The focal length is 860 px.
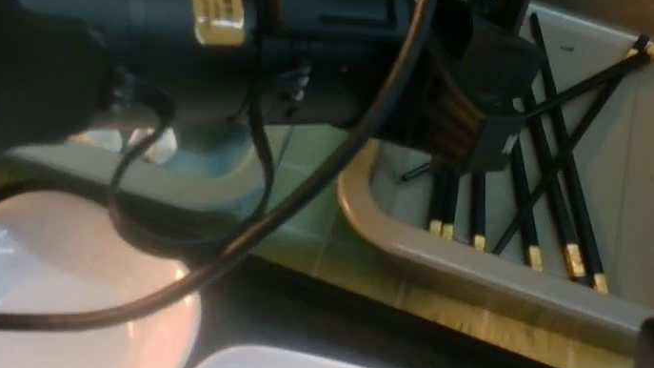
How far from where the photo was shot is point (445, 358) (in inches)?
17.48

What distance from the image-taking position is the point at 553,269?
1.591ft

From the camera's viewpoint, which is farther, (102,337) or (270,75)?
(102,337)

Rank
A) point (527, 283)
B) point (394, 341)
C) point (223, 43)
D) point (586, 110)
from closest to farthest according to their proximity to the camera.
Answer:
point (223, 43) < point (527, 283) < point (394, 341) < point (586, 110)

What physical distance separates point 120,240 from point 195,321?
5.8cm

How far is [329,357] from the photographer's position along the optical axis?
17.25 inches

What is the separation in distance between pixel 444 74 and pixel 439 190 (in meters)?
0.213

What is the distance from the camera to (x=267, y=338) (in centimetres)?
44.1

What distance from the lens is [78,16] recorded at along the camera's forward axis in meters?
0.233

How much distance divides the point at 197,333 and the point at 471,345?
13.8cm

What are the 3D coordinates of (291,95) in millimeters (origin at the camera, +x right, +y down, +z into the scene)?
(-11, -28, 277)

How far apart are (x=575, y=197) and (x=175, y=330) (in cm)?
24.5

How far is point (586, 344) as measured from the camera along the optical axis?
1.492 feet

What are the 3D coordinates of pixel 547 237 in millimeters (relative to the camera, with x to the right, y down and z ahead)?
(129, 31, 497)

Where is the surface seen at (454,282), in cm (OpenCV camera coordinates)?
(6.4, 5.0, 43.4)

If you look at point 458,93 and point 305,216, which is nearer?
point 458,93

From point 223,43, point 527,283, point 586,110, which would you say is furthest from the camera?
point 586,110

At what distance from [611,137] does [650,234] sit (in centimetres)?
7.0

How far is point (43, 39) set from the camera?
224 millimetres

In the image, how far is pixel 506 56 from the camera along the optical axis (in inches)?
13.15

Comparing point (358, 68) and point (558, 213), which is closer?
point (358, 68)

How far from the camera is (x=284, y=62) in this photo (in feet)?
0.887

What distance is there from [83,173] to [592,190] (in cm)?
29.9
